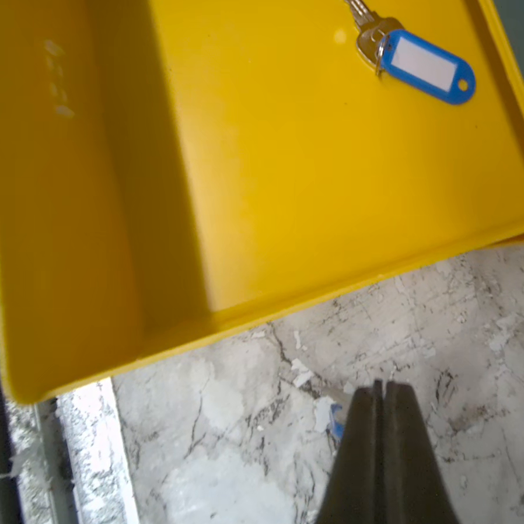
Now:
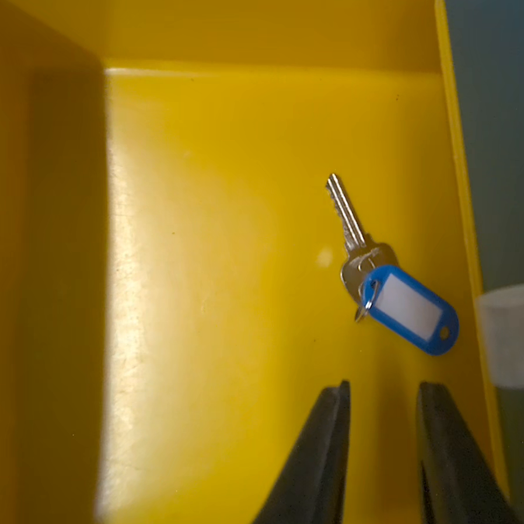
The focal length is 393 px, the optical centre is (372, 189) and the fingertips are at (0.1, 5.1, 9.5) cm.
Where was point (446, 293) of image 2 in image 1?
[456, 49]
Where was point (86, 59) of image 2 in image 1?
out of view
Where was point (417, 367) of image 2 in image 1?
[442, 118]
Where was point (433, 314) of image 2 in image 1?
[448, 69]
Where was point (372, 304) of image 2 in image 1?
[389, 63]
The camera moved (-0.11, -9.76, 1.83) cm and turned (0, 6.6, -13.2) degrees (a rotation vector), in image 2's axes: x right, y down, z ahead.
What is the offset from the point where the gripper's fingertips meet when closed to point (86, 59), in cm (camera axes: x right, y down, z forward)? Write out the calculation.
In image 1: out of view, so can't triangulate
Depth by eye ≈ 14.6 cm
Right of the camera ≈ -10.7 cm
Down from the camera ≈ -4.5 cm
Offset = (right, down, depth) - fingertips = (-10.7, -4.5, 14.6) - (0.1, 5.1, 9.5) = (-10.8, -9.6, 5.1) cm
Between the fingers? no
